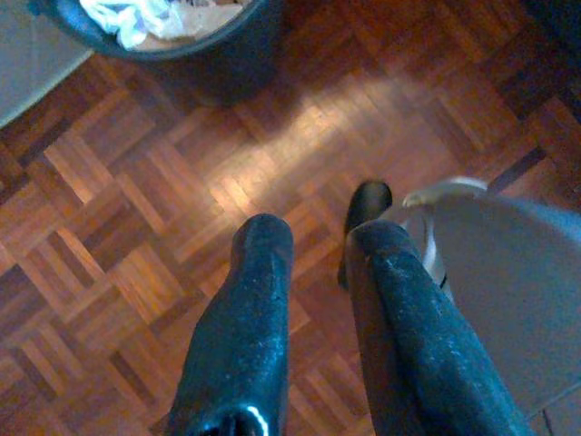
Question: Depth to the parquet floor near (136,219), please. [cm] Number only.
Answer: 67.1

Question: Where in the image do you see the bin, and how far from the camera (in cm)?
Answer: (182,28), 48.2cm

